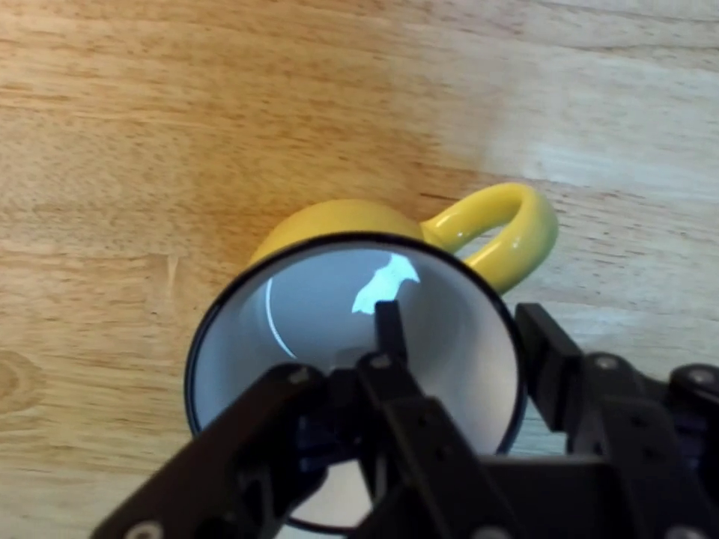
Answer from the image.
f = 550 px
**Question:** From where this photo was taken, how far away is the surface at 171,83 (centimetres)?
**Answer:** About 20.7 centimeters

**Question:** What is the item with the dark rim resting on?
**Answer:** It is resting on a wooden surface.

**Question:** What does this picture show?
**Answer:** A black robotic gripper reaches over a yellow mug with a white inside and a dark rim, on a light wooden surface.

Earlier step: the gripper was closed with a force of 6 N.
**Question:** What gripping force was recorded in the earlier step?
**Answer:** The recorded gripping force was 6 N.

